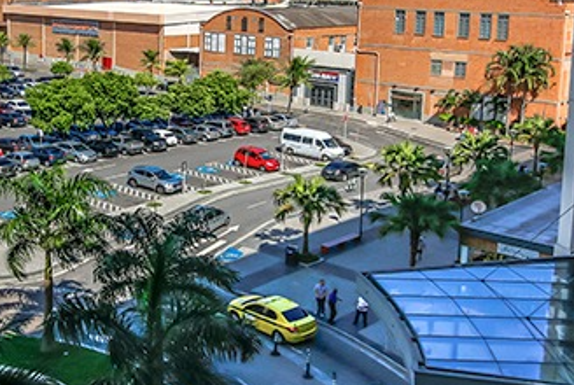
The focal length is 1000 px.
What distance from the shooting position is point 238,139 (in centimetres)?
7456

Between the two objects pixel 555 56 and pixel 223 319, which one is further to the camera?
pixel 555 56

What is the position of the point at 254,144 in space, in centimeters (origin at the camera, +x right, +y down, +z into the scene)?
(-236, -344, 7264)

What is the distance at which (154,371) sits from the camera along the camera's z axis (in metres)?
19.2

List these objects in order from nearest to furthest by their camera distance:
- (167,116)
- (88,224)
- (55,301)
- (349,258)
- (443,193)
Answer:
(88,224) < (55,301) < (349,258) < (443,193) < (167,116)

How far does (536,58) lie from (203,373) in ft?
205

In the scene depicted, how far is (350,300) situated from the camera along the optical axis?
122 ft

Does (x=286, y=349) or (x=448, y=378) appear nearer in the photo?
(x=448, y=378)

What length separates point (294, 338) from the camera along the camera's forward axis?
3199 cm

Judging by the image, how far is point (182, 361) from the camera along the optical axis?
18.9 meters

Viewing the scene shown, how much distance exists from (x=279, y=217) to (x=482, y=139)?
16238mm

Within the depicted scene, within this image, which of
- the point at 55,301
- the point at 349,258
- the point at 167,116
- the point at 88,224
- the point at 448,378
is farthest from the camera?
the point at 167,116

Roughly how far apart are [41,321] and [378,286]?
1475 cm

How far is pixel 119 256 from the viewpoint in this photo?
21.2 meters

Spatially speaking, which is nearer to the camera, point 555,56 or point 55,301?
point 55,301

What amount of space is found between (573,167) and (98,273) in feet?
45.7

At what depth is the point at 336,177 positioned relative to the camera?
60258mm

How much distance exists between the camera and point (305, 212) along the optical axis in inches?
1606

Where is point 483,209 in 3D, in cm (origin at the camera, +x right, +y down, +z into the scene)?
(774, 68, 3990)

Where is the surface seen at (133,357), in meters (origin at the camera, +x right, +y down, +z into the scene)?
(-2.87, 3.09, 18.52)

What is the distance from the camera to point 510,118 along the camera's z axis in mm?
80398

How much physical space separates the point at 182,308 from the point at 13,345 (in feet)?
42.5

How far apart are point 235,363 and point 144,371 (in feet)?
39.9
